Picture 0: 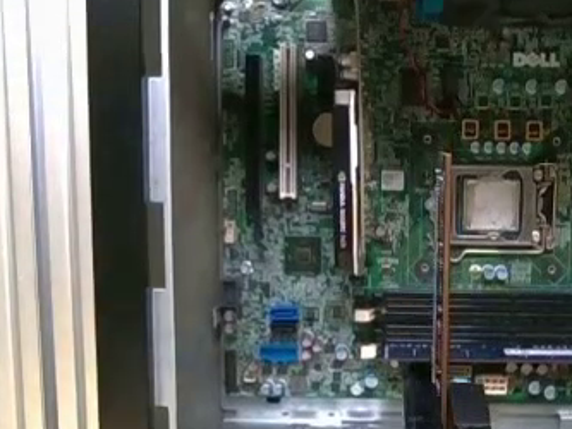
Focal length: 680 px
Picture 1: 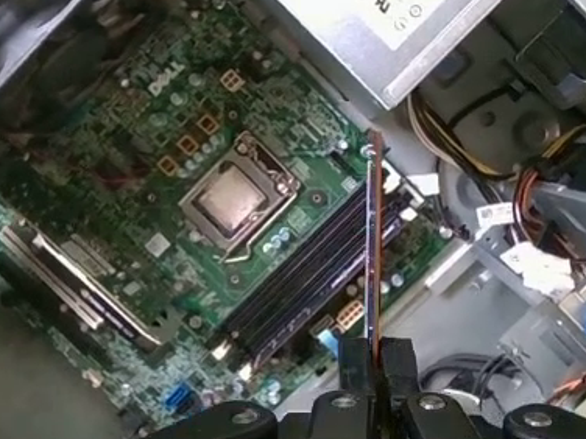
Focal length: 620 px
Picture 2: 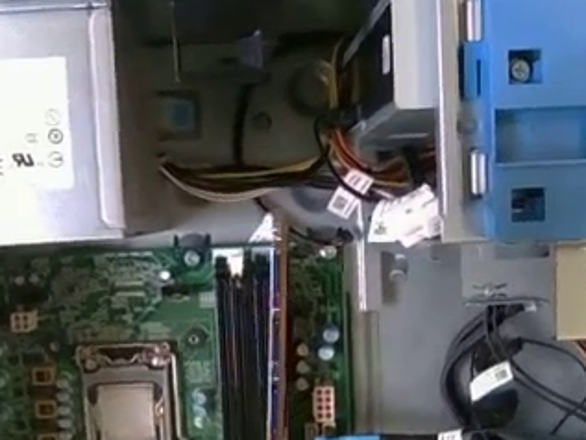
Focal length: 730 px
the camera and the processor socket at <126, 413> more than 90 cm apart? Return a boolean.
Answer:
False
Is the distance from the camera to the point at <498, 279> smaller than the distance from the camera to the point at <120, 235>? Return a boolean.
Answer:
False
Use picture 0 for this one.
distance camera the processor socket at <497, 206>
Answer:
37.8 cm
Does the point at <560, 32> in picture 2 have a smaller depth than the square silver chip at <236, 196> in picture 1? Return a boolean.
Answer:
True
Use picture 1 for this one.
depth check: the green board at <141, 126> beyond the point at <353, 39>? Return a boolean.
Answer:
True
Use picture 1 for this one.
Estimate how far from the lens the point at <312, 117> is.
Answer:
38.7 cm
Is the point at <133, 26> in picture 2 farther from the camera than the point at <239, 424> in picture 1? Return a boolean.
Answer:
True
